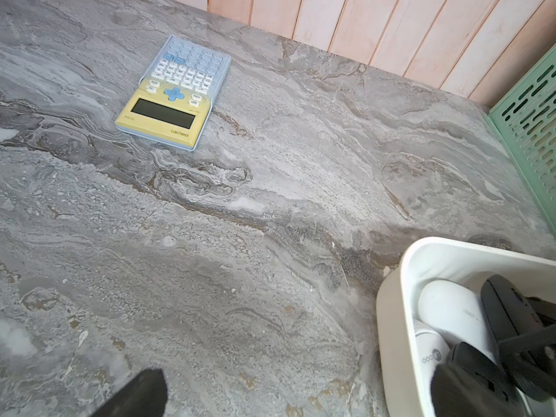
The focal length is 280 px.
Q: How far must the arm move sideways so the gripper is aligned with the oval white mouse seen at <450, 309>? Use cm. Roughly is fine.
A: right: 14 centimetres
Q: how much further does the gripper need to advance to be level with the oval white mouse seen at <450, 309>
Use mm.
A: 135 millimetres
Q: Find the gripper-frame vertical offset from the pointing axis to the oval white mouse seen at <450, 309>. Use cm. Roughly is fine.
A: down: 10 centimetres
